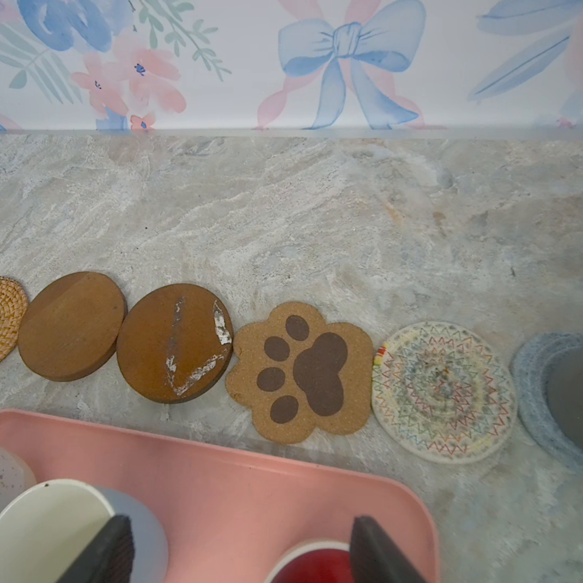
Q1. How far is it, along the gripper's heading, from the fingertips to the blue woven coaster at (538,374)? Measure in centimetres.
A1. 18.0 centimetres

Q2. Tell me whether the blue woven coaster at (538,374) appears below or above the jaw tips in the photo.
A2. Above

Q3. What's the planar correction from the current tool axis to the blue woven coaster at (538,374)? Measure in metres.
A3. Right 0.228 metres, down 0.070 metres

